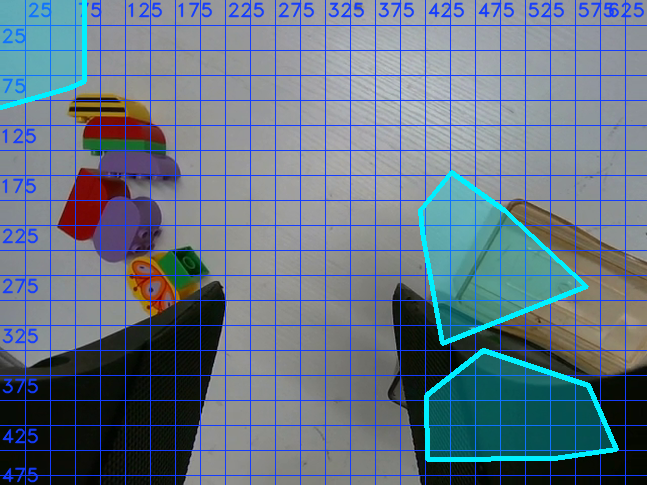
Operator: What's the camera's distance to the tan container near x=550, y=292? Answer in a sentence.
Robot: It's about 30.9 centimeters away.
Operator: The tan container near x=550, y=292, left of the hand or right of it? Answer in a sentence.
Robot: It's right for the tan container near x=550, y=292.
